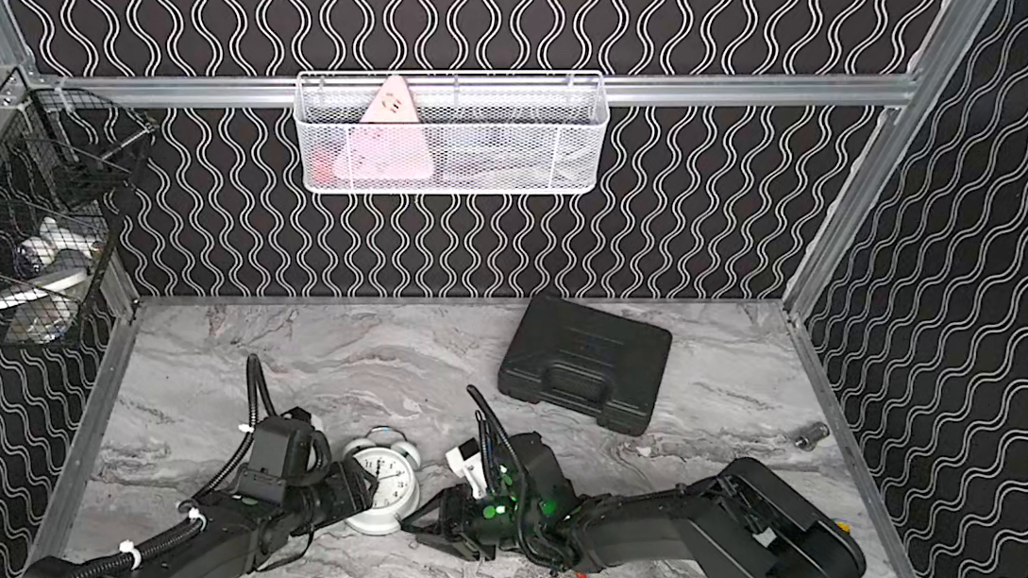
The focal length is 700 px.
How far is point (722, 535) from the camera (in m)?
0.54
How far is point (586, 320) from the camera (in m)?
1.15
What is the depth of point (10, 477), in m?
0.93
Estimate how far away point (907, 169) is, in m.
1.00
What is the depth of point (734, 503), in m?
0.59
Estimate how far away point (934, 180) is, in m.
0.94
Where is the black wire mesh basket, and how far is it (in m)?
(14, 250), 0.857 m
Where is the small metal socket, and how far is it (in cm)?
(821, 429), 103.2 cm
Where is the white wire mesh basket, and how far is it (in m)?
(357, 132), 0.915 m
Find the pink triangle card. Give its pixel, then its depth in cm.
(388, 143), 91.5 cm
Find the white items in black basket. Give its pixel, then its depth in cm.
(55, 261), 88.0 cm
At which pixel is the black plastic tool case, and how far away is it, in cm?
(564, 354), 108.4 cm
